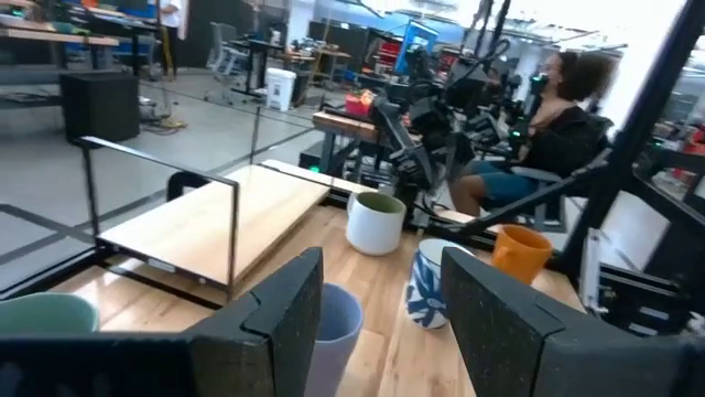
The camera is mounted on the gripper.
Input: Check which of the blue-grey mug near (x=333, y=314) and point (x=440, y=165) is farther from the camera.
Output: Point (x=440, y=165)
Input: Please report the distance between the lens and point (x=236, y=116).
Output: About 510.1 centimetres
Input: Point (x=604, y=312) — depth?
Output: About 69.8 centimetres
Input: In this picture, how far from the camera is point (x=149, y=39)?
Output: About 448.1 centimetres
Input: Which is closest to the camera between point (x=227, y=233) and point (x=500, y=263)?
Output: Point (x=227, y=233)
Input: So how far away from us is point (x=271, y=102) in this picture?
Output: About 539.7 centimetres
